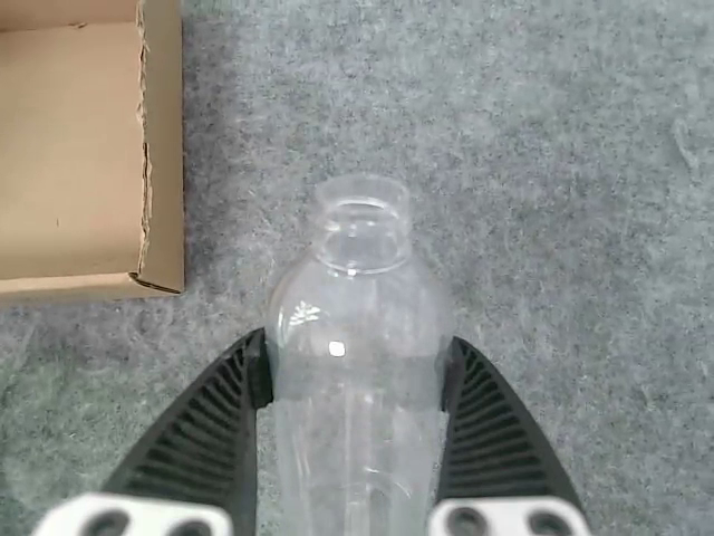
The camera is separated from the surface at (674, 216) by 11 inches.
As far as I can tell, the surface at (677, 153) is 11 inches from the camera.
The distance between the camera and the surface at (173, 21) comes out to 11 inches.
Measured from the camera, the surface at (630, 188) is 11 inches away.
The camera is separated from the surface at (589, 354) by 10 inches.
